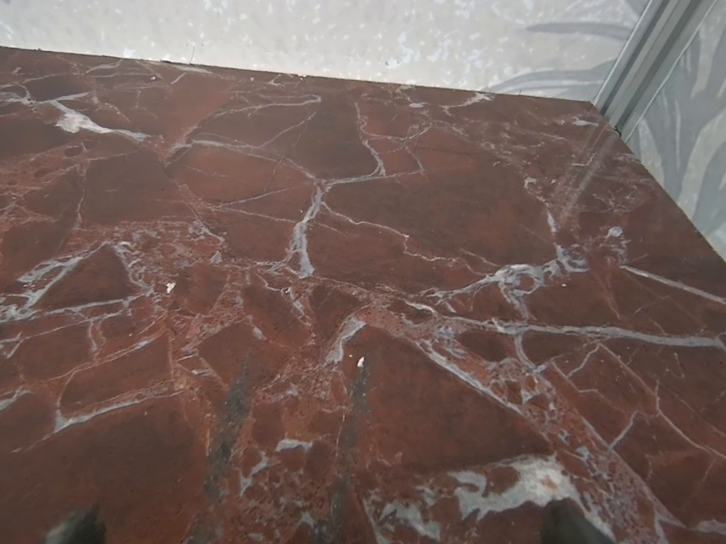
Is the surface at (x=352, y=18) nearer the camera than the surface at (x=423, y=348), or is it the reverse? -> the surface at (x=423, y=348)
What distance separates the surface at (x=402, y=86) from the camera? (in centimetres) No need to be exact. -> about 41 centimeters
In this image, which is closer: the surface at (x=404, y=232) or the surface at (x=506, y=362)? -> the surface at (x=506, y=362)
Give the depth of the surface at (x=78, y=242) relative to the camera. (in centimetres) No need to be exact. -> about 23 centimeters
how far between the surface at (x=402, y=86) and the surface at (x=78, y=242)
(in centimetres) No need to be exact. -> about 30 centimeters
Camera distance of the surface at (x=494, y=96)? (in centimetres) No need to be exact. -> about 42 centimeters
